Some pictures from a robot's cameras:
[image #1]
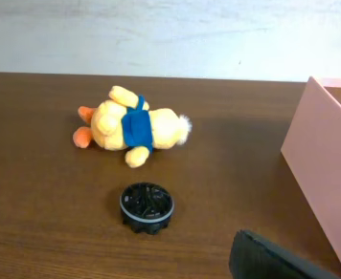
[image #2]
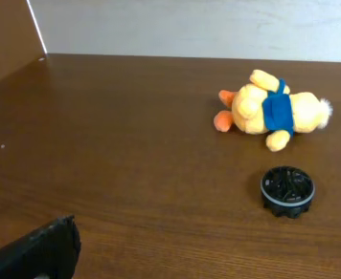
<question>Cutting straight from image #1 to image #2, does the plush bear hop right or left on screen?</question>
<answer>right</answer>
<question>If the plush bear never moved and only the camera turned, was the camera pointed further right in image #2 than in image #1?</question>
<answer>no</answer>
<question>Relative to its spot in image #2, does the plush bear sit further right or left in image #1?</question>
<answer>left</answer>
